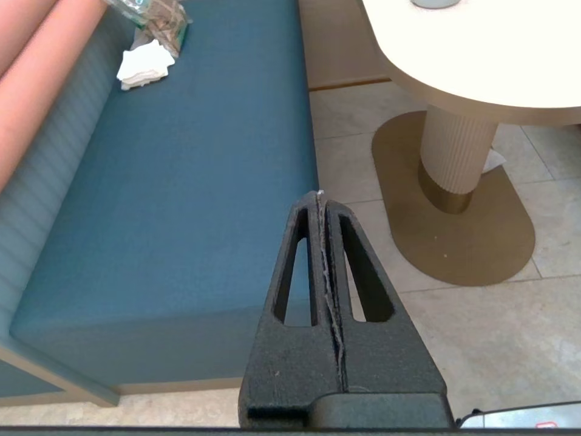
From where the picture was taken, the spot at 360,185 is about 1.27 metres away.
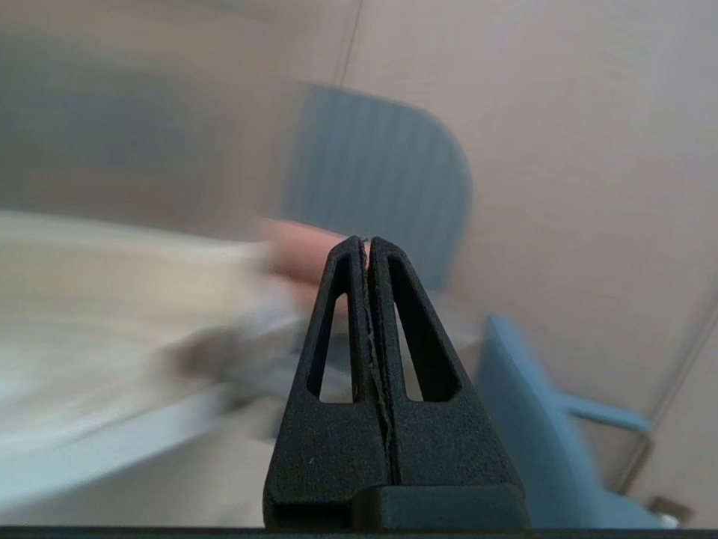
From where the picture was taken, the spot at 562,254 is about 1.02 metres away.
